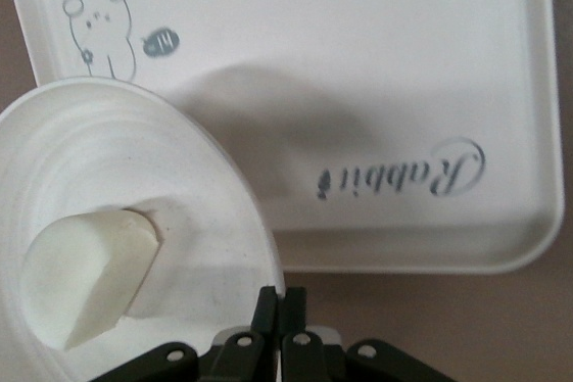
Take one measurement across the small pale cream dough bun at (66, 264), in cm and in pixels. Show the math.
Actual size ≈ 5.1 cm
Edges: (31, 246), (131, 299)
Apparent size = √((131 − 31)² + (299 − 246)²) = 113 px
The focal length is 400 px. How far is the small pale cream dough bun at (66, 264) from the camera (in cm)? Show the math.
Distance from the camera = focal length × actual size ÷ apparent size = 400 × 5.1 ÷ 113 = 18.1 cm
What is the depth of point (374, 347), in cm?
11.0
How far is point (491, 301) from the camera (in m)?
0.200
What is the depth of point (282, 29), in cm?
20.7
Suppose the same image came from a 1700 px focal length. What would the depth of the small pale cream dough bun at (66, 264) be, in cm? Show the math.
Distance from the camera = focal length × actual size ÷ apparent size = 1700 × 5.1 ÷ 113 = 76.7 cm
